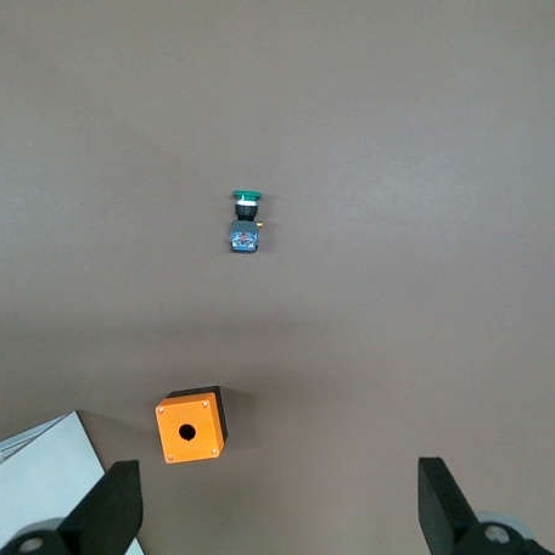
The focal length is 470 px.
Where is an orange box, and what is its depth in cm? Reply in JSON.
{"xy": [190, 416], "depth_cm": 60.7}
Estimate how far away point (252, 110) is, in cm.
61.4
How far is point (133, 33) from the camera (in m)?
0.606
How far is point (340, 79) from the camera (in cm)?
60.5
